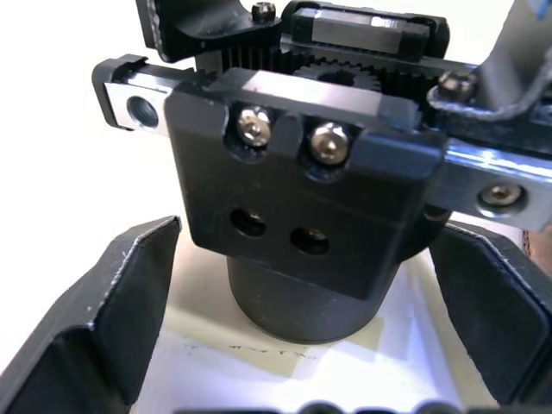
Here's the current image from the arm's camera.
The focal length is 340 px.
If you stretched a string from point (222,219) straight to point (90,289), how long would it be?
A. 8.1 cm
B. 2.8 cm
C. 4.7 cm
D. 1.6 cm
B. 2.8 cm
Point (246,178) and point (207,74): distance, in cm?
2.3 cm
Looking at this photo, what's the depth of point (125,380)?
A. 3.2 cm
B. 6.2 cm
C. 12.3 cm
B. 6.2 cm
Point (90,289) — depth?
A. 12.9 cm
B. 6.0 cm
B. 6.0 cm
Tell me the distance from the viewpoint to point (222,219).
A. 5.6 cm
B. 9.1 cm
A. 5.6 cm
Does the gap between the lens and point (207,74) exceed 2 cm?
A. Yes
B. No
A. Yes
